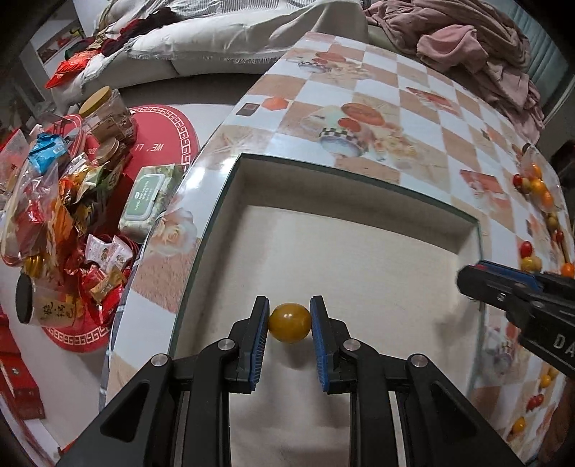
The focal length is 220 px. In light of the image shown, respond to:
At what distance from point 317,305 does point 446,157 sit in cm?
24.6

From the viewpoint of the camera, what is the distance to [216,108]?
0.976 metres

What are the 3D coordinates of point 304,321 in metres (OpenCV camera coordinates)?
(0.008, 0.041, 0.114)

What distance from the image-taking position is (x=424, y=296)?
152 mm

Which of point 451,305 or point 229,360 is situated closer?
point 229,360

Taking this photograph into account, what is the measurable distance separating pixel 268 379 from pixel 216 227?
110 mm

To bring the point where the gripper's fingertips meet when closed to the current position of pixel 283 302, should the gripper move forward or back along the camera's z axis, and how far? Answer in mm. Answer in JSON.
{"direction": "forward", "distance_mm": 20}

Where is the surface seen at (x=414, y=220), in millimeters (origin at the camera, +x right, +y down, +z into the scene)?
(109, -21, 170)

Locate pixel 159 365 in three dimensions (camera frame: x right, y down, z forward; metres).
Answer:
(-0.047, 0.044, 0.062)

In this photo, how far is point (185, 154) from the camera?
440 mm

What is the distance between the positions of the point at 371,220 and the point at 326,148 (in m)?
0.085

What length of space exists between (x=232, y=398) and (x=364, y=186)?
18.2 cm

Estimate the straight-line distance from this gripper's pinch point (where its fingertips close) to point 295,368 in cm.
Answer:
4.9

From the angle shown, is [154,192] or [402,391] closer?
[402,391]

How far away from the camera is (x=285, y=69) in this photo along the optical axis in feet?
0.836

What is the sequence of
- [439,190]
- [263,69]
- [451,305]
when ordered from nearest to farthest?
1. [451,305]
2. [439,190]
3. [263,69]

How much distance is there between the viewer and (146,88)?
108.2 centimetres

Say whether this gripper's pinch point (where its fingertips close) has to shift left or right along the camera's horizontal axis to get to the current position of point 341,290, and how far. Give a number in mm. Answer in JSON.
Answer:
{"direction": "right", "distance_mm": 37}

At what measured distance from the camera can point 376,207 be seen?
0.562 feet

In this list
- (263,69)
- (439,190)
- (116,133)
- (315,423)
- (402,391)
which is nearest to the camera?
(402,391)

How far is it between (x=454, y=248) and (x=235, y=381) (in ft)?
0.678

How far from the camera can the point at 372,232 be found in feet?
0.557

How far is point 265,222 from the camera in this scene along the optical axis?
0.171m

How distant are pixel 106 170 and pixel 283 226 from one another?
0.436 meters

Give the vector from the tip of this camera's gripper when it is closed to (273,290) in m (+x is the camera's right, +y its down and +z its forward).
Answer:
(-0.011, -0.003, 0.022)

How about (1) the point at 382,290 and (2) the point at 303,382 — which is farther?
(1) the point at 382,290

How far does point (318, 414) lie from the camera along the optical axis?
0.398 feet
